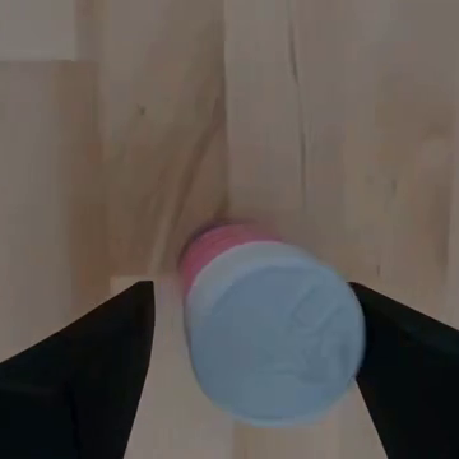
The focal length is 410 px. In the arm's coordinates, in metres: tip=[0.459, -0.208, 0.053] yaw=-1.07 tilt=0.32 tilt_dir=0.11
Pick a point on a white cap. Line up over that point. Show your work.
White cap: pixel (277, 334)
Spot straight below the gripper: (255, 305)
Gap right in the picture ≈ -0.001 m
Gap up in the picture ≈ 0.000 m
Picture right, in the arm's axes = (cos(yaw), sin(yaw)) = (cos(-1.07), sin(-1.07)) = (0.480, -0.877)
Picture up, in the arm's axes = (-sin(yaw), cos(yaw)) = (0.877, 0.480)
Move = gap right · picture right + gap up · picture up = -0.001 · (0.480, -0.877) + 0.000 · (0.877, 0.480) = (0.000, 0.001) m
Target = tip + move = (0.459, -0.208) + (0.000, 0.001) = (0.459, -0.207) m
Length of the move = √(0.000² + 0.001²) = 0.001 m
Lined up before moving (within 0.02 m)? 0.001 < 0.02, so yes
